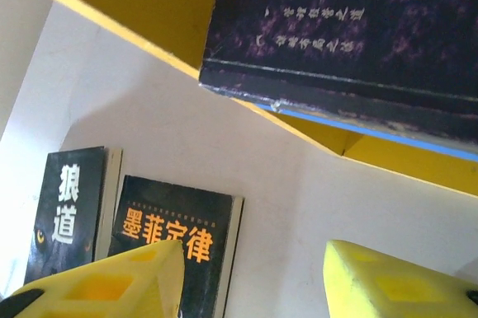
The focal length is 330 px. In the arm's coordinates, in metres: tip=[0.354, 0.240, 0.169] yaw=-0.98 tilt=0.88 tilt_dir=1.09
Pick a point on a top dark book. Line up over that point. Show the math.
Top dark book: pixel (75, 210)
Spot straight below the gripper: (367, 243)
Offset right in the picture ~ -0.322 m
Offset up in the picture ~ 0.030 m
Picture right, in the arm's axes = (cos(yaw), sin(yaw)) = (cos(-0.98), sin(-0.98)) = (0.557, -0.830)
Picture up, in the arm's axes = (-sin(yaw), cos(yaw)) = (0.830, 0.557)
Move = offset right * picture right + offset up * picture up = -0.322 * (0.557, -0.830) + 0.030 * (0.830, 0.557) = (-0.154, 0.284) m
Goal = tip + move = (0.354, 0.240) + (-0.154, 0.284) = (0.200, 0.524) m
Length of the move = sqrt((-0.154)**2 + 0.284**2) = 0.323 m
Lined up before the move (within 0.02 m)? 0.323 >= 0.02, so no
